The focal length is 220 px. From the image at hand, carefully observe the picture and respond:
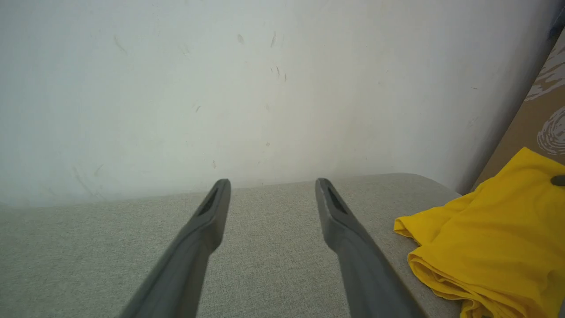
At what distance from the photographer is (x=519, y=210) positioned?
0.240m

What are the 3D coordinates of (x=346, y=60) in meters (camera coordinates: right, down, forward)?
(0.147, -0.210, 0.500)

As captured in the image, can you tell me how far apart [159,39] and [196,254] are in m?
0.417

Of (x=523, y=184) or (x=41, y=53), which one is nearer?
(x=523, y=184)

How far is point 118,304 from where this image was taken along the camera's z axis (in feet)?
0.635

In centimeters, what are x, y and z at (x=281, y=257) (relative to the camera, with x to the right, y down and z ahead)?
(0.0, 12.6, 26.2)

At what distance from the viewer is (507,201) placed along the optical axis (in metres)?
0.252

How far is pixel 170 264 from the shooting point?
61mm

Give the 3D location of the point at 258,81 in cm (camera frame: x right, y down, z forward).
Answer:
(-4.8, -14.8, 45.5)

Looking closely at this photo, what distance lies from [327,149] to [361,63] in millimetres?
224

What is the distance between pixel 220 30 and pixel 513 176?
19.28 inches

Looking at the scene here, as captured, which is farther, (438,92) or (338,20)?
(438,92)

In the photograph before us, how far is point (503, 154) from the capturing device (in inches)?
29.60

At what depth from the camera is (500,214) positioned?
251 mm

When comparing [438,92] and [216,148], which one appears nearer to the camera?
[216,148]

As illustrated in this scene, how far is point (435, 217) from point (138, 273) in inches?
15.02

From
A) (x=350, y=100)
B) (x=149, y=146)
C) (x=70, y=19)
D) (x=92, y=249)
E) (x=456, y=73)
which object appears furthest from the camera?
(x=456, y=73)

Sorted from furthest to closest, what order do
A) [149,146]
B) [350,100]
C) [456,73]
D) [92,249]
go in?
1. [456,73]
2. [350,100]
3. [149,146]
4. [92,249]

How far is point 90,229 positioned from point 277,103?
0.386 meters

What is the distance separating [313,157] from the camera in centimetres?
58.9

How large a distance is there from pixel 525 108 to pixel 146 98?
42.26 inches

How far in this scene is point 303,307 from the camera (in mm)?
210

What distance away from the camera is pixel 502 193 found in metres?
0.260
